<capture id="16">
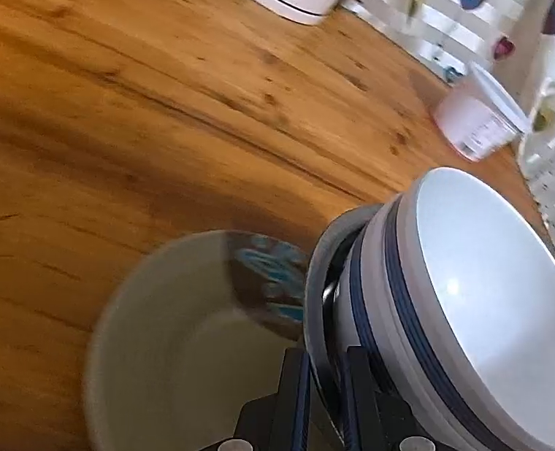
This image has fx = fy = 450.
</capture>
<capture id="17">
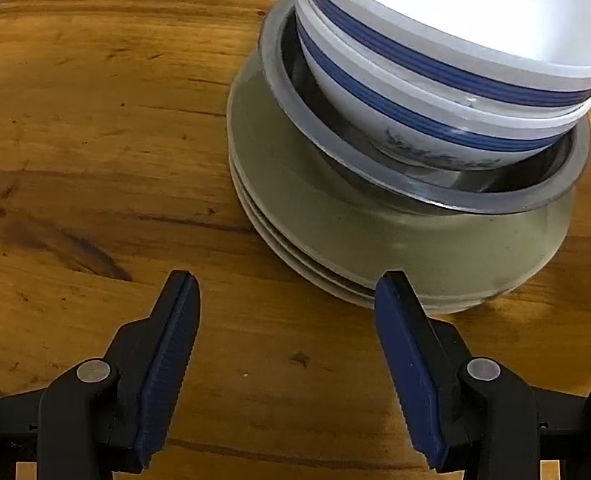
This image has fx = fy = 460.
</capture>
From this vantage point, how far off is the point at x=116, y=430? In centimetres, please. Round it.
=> 7
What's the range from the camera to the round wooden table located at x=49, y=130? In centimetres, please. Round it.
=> 19
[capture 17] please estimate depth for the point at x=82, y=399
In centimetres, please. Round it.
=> 7
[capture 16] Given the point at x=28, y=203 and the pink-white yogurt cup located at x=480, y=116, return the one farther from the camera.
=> pink-white yogurt cup located at x=480, y=116
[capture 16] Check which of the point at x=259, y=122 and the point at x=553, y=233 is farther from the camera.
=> point at x=553, y=233
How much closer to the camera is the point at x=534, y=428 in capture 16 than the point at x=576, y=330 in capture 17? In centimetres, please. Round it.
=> 7
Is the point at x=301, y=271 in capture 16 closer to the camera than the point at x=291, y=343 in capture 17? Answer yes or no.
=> no
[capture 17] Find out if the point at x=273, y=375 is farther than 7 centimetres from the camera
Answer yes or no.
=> yes
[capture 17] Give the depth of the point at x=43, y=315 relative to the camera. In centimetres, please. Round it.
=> 15
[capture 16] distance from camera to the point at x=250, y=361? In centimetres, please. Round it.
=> 18
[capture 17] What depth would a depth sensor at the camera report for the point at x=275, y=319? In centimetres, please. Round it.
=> 17
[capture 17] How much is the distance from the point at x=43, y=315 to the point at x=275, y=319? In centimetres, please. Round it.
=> 9
